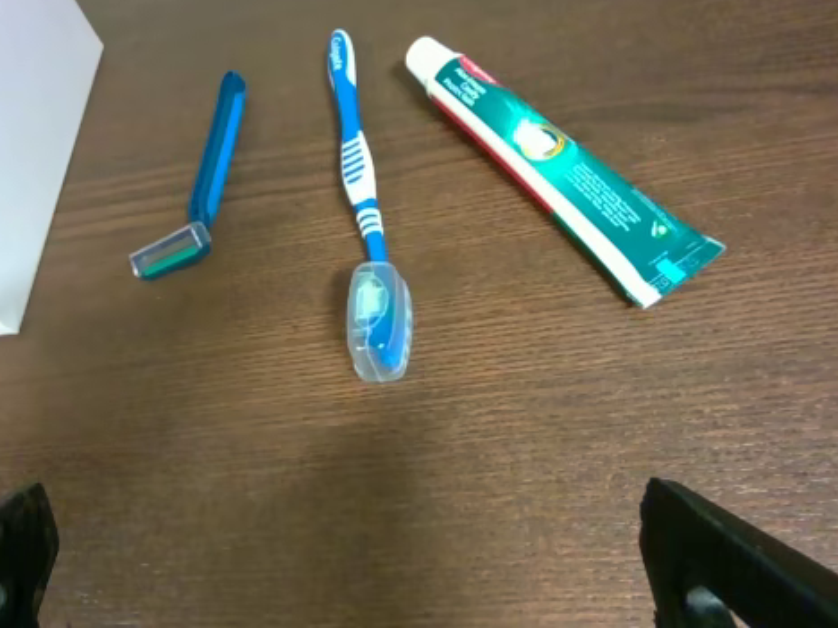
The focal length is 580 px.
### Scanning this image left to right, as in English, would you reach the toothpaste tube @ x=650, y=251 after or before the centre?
after

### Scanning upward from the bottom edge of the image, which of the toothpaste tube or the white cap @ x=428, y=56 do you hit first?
the toothpaste tube

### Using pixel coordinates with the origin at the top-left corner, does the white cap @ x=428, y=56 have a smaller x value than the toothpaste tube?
yes

